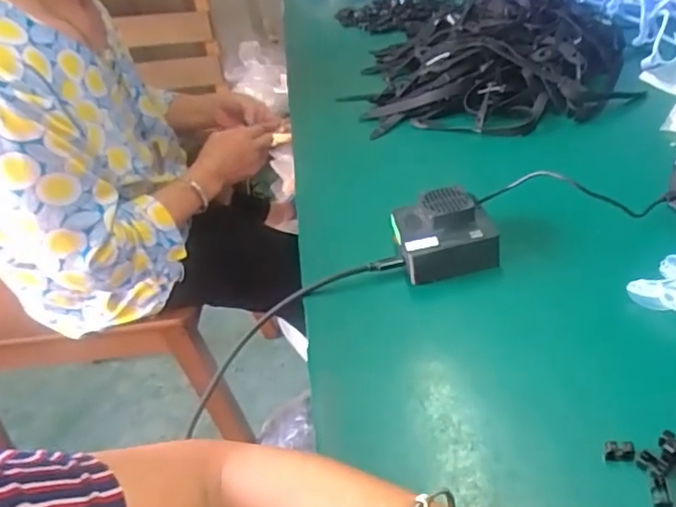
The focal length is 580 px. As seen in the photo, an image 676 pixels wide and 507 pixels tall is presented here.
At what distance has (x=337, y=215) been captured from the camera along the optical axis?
1.937 ft

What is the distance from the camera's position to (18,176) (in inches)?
29.50

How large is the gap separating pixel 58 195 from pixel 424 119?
44.6 cm

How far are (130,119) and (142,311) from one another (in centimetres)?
28.5

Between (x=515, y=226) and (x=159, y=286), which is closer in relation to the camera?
(x=515, y=226)

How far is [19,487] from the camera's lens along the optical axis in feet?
0.826

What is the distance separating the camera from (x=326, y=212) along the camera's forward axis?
1.965 feet

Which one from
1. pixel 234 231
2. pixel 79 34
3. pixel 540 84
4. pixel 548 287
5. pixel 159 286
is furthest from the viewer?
pixel 234 231

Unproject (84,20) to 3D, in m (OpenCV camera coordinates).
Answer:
(-0.325, -0.310, 0.841)

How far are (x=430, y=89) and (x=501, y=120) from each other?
0.099m

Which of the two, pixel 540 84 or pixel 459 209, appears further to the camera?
pixel 540 84

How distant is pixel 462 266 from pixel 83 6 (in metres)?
0.670

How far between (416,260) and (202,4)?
6.168 ft

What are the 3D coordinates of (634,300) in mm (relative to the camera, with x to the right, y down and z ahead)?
(229, 36, 419)

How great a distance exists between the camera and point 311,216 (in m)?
0.597

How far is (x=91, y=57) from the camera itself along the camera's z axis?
32.71 inches

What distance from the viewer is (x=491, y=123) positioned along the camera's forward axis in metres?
0.680

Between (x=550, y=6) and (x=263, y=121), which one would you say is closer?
(x=550, y=6)

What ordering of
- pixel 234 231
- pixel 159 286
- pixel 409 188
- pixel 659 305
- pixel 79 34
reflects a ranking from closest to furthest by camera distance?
1. pixel 659 305
2. pixel 409 188
3. pixel 79 34
4. pixel 159 286
5. pixel 234 231

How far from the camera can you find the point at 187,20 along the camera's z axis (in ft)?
6.935

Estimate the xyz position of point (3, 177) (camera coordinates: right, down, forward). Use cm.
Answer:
(-37.6, -8.9, 75.7)

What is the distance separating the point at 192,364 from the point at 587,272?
721 millimetres

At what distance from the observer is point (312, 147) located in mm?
722
